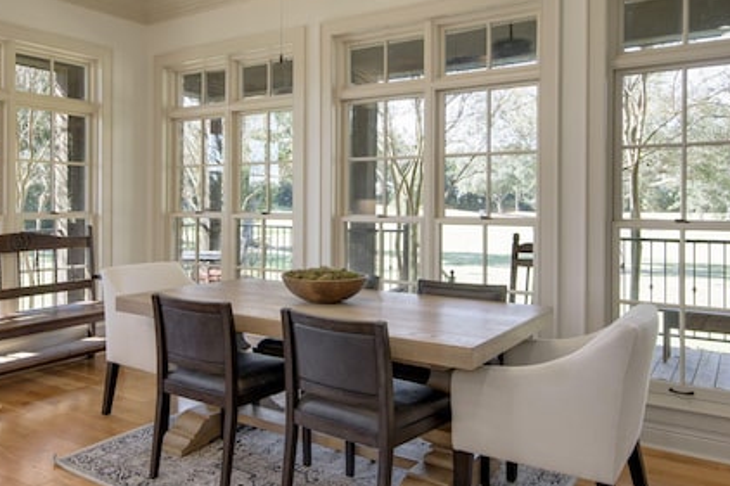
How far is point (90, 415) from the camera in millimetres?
3457

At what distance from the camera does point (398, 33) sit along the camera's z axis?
3.96 metres

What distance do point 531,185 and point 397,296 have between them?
114 centimetres

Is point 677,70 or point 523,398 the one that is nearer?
point 523,398

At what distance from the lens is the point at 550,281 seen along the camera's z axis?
3476 millimetres

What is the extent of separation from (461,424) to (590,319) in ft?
4.74

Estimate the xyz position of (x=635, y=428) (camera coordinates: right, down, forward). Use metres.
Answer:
(0.93, 0.63, 2.23)

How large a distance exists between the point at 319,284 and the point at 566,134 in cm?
163

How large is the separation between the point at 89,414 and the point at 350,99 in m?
2.52

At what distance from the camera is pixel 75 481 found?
105 inches

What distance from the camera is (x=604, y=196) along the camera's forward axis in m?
3.30

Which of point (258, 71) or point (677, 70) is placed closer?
point (677, 70)

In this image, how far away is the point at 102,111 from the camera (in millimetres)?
4774

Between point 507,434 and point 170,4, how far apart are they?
4281 mm

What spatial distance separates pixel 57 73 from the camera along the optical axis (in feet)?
14.8

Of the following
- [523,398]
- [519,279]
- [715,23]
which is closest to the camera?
[523,398]

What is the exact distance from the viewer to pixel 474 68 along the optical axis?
3.72 meters

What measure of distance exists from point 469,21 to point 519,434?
253 centimetres

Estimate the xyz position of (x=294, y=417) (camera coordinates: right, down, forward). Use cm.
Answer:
(-26, 64, 230)

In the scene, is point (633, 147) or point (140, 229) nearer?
point (633, 147)

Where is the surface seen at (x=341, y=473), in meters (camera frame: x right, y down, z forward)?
(-0.11, 1.01, 2.80)

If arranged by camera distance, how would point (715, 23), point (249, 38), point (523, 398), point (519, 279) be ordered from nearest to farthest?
point (523, 398), point (715, 23), point (519, 279), point (249, 38)

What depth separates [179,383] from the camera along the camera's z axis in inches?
104
